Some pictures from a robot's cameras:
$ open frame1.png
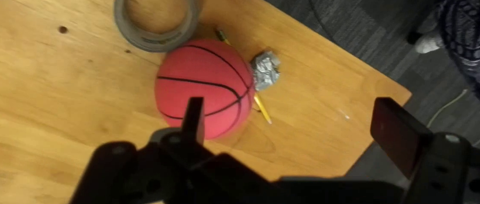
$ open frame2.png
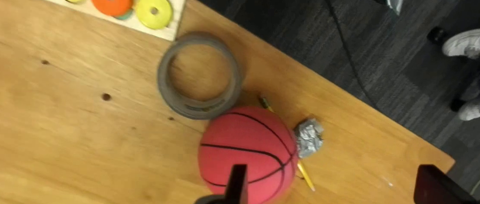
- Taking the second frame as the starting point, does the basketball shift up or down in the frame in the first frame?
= up
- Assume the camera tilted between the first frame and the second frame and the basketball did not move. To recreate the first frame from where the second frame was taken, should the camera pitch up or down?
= down
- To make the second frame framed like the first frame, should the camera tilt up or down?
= down
